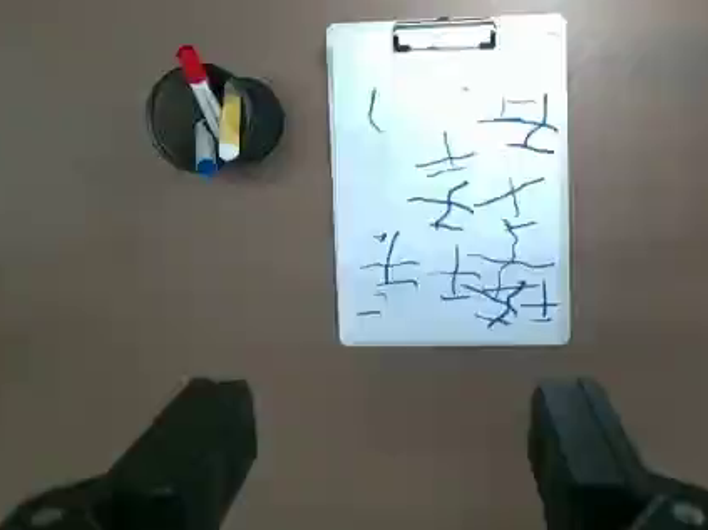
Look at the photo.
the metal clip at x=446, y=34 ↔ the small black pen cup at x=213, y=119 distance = 22.0 cm.
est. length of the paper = 30.9 cm.
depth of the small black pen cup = 53.3 cm.
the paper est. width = 22.0 cm.
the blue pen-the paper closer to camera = The blue pen.
